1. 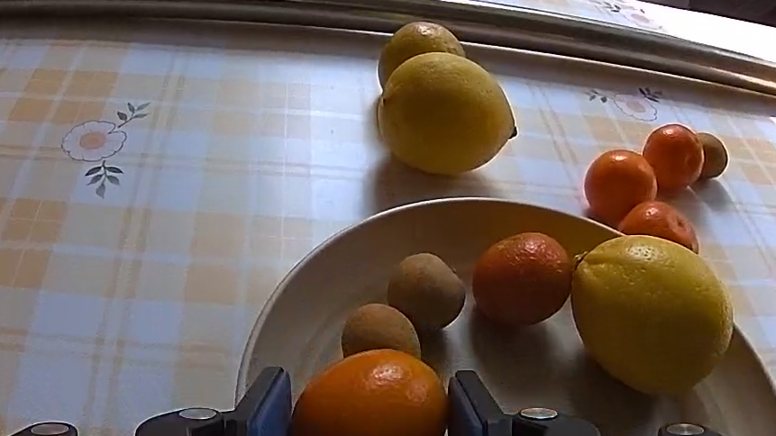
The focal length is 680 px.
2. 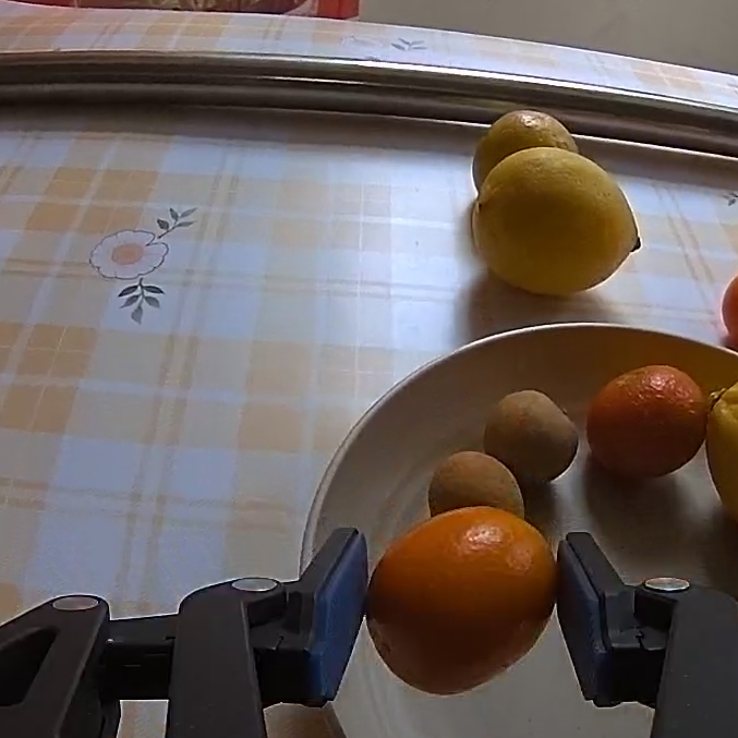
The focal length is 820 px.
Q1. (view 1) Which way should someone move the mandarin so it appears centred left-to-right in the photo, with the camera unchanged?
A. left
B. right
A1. A

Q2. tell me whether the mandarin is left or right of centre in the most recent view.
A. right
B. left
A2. A

